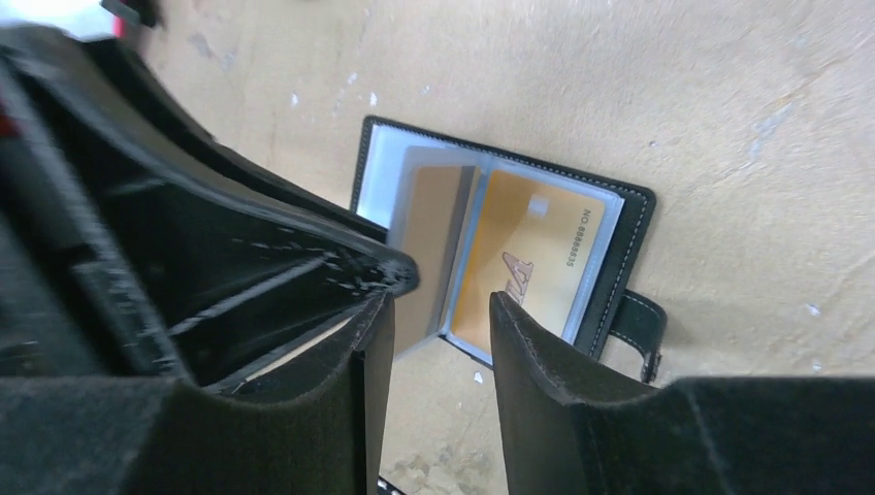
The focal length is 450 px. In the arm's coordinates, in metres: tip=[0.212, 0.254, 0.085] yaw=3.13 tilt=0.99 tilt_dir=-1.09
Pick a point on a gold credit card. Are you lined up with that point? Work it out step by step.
Gold credit card: at (539, 219)
Going straight down, the gripper lands at: (534, 278)
Offset right in the image ≈ 0.003 m
Offset up in the image ≈ 0.028 m
Image right, in the arm's axes = (cos(yaw), sin(yaw)) = (cos(3.13), sin(3.13)) = (-1.000, 0.012)
Image up, in the arm's axes = (-sin(yaw), cos(yaw)) = (-0.012, -1.000)
Move = offset right · image right + offset up · image up = 0.003 · (-1.000, 0.012) + 0.028 · (-0.012, -1.000) = (-0.003, -0.028) m
Target = tip + move = (0.212, 0.254) + (-0.003, -0.028) = (0.209, 0.226) m
Length of the move = √((-0.003)² + (-0.028)²) = 0.028 m
Lined up (within 0.02 m)? 0.028 ≥ 0.02, so no
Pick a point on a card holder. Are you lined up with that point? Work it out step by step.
Card holder: at (512, 224)
Going straight down, the gripper lands at: (534, 278)
Offset right in the image ≈ -0.010 m
Offset up in the image ≈ 0.025 m
Image right, in the arm's axes = (cos(yaw), sin(yaw)) = (cos(3.13), sin(3.13)) = (-1.000, 0.012)
Image up, in the arm's axes = (-sin(yaw), cos(yaw)) = (-0.012, -1.000)
Move = offset right · image right + offset up · image up = -0.010 · (-1.000, 0.012) + 0.025 · (-0.012, -1.000) = (0.010, -0.025) m
Target = tip + move = (0.212, 0.254) + (0.010, -0.025) = (0.222, 0.229) m
Length of the move = √(0.010² + (-0.025)²) = 0.027 m
Lined up (within 0.02 m)? 0.027 ≥ 0.02, so no
